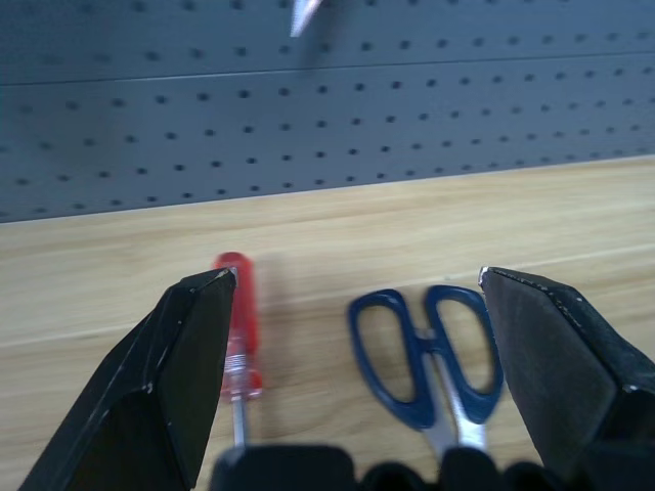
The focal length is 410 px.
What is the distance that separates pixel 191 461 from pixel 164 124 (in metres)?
0.22

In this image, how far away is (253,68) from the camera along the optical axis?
0.23 m

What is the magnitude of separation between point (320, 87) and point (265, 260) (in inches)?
4.42

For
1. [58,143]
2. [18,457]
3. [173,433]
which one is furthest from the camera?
[58,143]

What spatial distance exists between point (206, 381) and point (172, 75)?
7.83 inches

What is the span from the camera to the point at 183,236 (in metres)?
0.27

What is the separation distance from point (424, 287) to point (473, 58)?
0.15 m

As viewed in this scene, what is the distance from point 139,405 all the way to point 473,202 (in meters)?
0.28

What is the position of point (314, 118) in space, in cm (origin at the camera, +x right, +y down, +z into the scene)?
(-0.8, -8.4, 26.1)

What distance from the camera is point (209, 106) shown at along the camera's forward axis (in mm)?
241

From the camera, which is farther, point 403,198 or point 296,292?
point 403,198

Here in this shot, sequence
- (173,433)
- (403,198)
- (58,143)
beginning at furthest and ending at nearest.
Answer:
(403,198) → (58,143) → (173,433)

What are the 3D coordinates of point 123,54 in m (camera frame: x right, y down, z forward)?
(-0.108, -0.102, 0.211)

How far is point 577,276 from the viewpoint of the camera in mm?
253

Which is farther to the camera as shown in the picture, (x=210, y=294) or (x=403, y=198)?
(x=403, y=198)

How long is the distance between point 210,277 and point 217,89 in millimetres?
178

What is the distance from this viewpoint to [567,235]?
278 millimetres

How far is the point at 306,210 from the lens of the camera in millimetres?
290

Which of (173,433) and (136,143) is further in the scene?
(136,143)

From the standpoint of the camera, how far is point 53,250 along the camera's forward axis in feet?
0.85

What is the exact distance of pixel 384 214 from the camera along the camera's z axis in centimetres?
28.9

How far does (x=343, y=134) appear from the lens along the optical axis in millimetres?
274

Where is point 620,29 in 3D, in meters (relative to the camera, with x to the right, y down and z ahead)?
(0.190, -0.142, 0.258)
